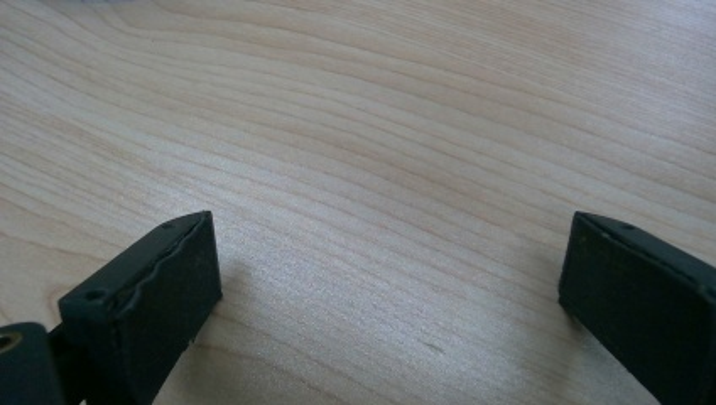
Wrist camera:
please estimate depth for point (401,194)
I need it in cm. 10.8 centimeters.
In this picture, how far from the camera is point (205,135) in cm? 11.9 centimeters.
Checking: how far is point (417,388) from my camera right now in cm? 8.5 centimeters.
how far between point (642,358) and point (401,194)
I need it in cm. 6.5 centimeters.
Could you figure out which of point (335,199) and point (642,358) is farther away? Point (335,199).
Say the depth of point (230,232). I need it in cm. 10.3 centimeters.
What is the depth value of point (291,343) in cm? 9.0 centimeters.
